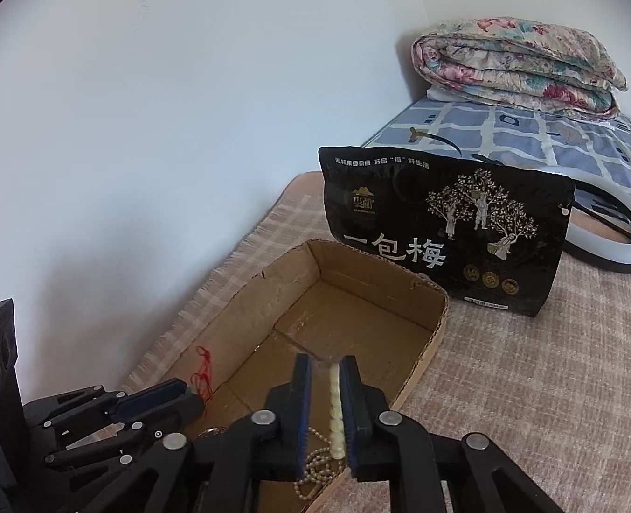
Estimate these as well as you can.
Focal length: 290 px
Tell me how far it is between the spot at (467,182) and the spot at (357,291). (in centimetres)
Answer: Around 15.8 cm, point to point.
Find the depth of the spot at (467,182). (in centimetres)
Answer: Looks like 19.7 cm.
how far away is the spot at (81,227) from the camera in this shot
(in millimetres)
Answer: The spot at (81,227) sits about 268 mm away.
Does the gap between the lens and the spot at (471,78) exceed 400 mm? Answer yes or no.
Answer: Yes.
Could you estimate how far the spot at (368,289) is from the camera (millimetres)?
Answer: Its depth is about 284 mm.
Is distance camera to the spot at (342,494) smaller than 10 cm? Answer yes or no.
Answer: No.
